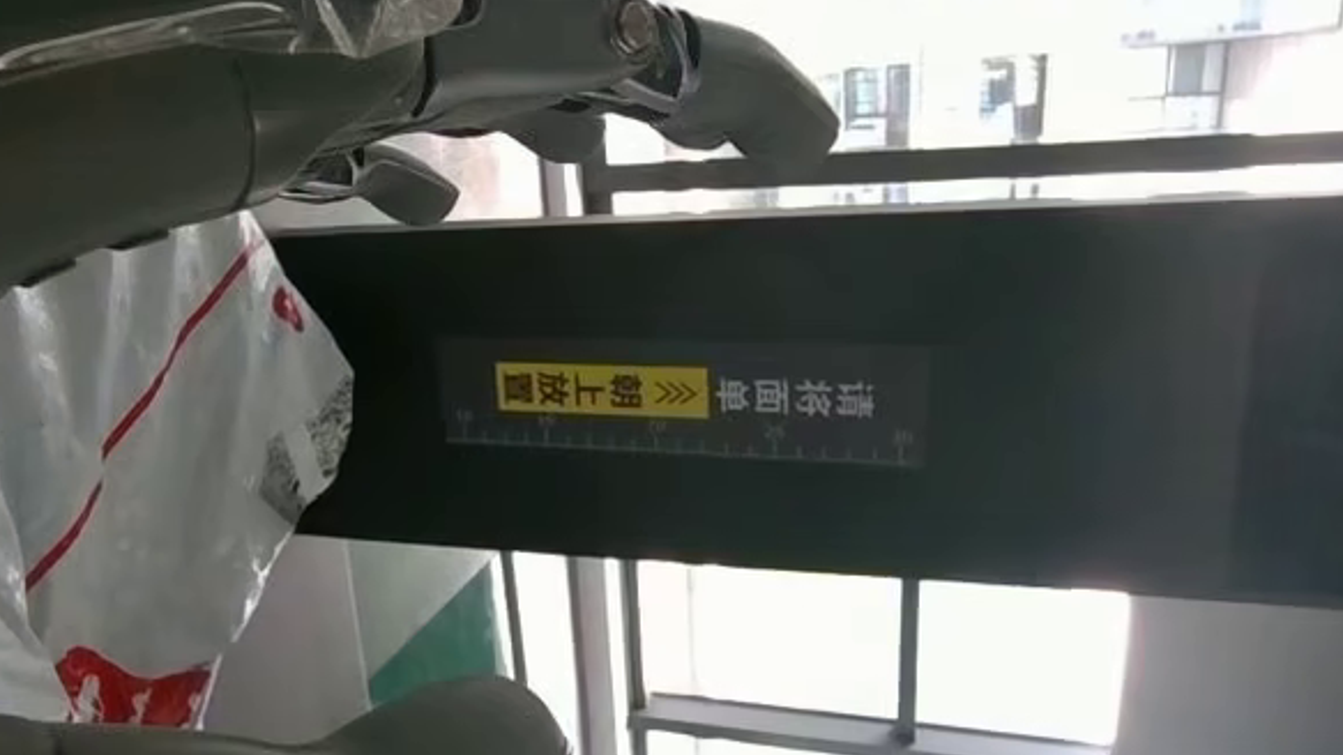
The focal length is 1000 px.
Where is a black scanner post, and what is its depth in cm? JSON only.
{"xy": [980, 401], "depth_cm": 36.9}
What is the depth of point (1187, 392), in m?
0.346
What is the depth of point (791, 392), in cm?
39.3
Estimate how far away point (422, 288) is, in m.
0.437
